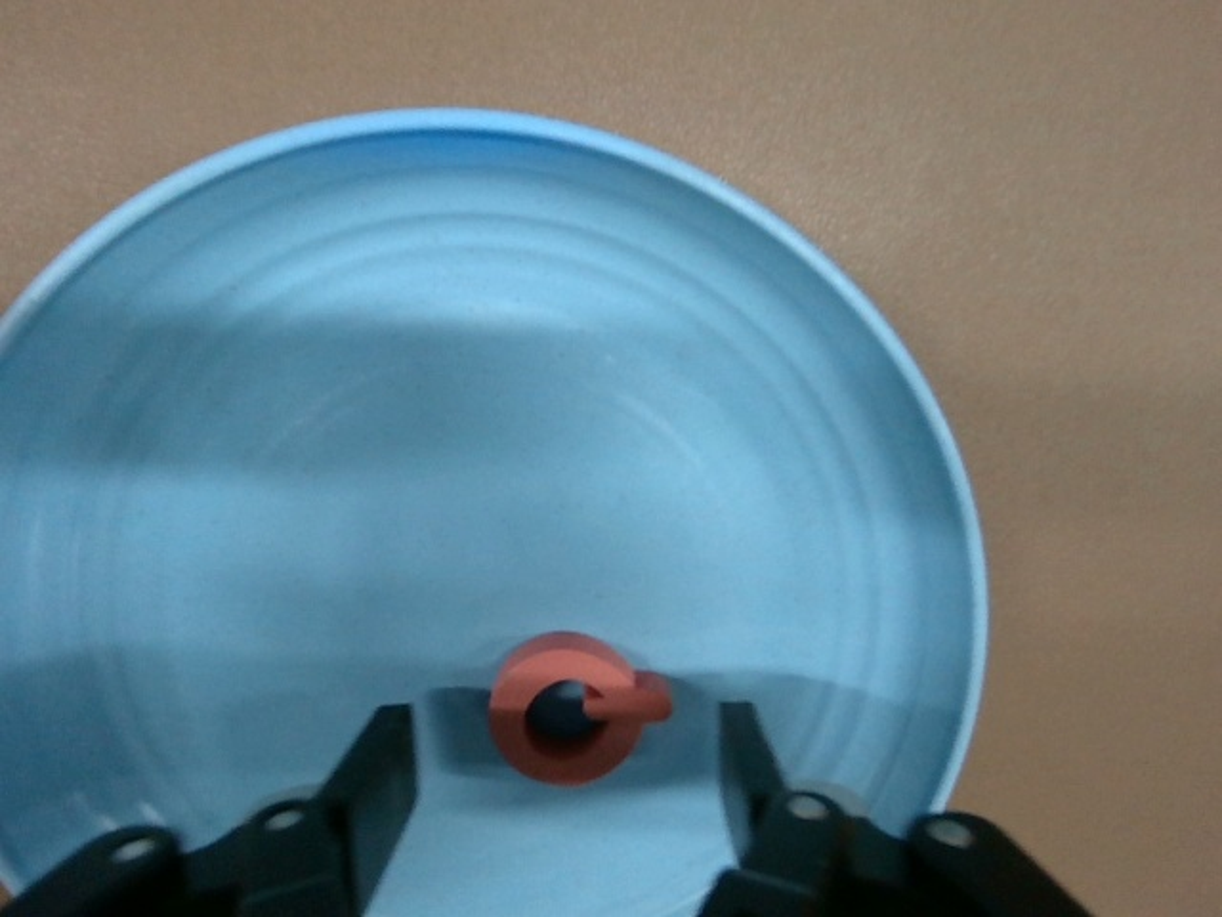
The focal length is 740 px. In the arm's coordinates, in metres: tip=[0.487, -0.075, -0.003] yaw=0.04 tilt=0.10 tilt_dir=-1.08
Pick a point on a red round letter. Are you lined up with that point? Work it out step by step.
Red round letter: pixel (568, 709)
Going straight down, the gripper lands at: (566, 730)
Error right in the picture ~ 0.000 m
Error up in the picture ~ 0.007 m
Picture right, in the arm's axes = (cos(yaw), sin(yaw)) = (cos(0.04), sin(0.04)) = (0.999, 0.040)
Picture up, in the arm's axes = (-sin(yaw), cos(yaw)) = (-0.040, 0.999)
Move = error right * picture right + error up * picture up = 0.000 * (0.999, 0.040) + 0.007 * (-0.040, 0.999) = (0.000, 0.007) m
New position = tip + move = (0.487, -0.075) + (0.000, 0.007) = (0.487, -0.068) m
Length of the move = sqrt(0.000**2 + 0.007**2) = 0.007 m
Lined up (within 0.02 m)? 0.007 < 0.02, so yes
